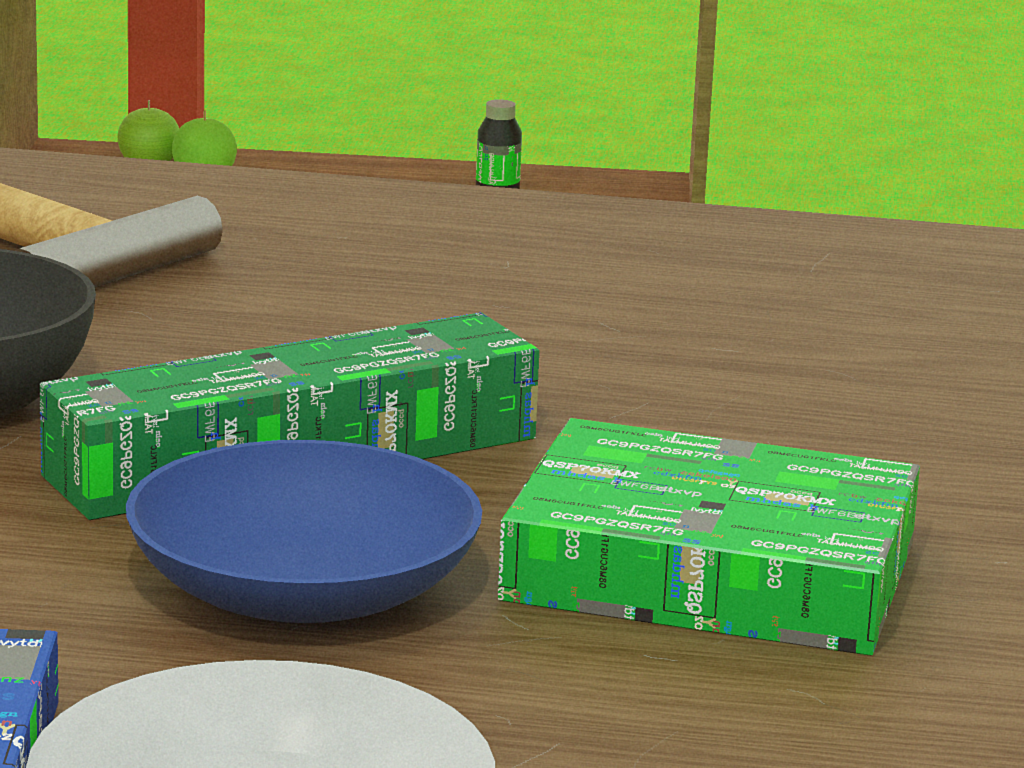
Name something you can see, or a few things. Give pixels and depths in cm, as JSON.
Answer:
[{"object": "hammer", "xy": [108, 239], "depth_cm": 141.3}, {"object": "box", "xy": [711, 535], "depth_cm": 111.1}]

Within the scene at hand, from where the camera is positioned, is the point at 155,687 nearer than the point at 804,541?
Yes

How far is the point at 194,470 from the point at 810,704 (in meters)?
0.252

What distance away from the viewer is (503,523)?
111.9cm

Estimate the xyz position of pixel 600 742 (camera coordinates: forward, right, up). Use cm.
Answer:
(103.3, 2.9, -11.8)

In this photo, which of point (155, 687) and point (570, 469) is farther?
point (570, 469)

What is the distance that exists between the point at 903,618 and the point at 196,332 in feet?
1.264

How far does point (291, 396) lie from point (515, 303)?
0.778 ft

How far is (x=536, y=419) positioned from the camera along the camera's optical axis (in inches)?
50.98

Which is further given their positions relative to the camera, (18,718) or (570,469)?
(570,469)

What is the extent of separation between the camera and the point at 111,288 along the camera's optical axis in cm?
142.2

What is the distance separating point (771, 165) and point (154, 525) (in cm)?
317.3

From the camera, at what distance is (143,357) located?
134.3 cm

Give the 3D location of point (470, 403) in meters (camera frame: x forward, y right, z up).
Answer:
(1.252, -0.017, -0.008)

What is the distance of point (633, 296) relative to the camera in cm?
144.0

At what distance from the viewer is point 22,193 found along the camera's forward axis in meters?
1.463

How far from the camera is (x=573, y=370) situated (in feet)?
4.425

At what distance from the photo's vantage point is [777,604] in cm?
110.2
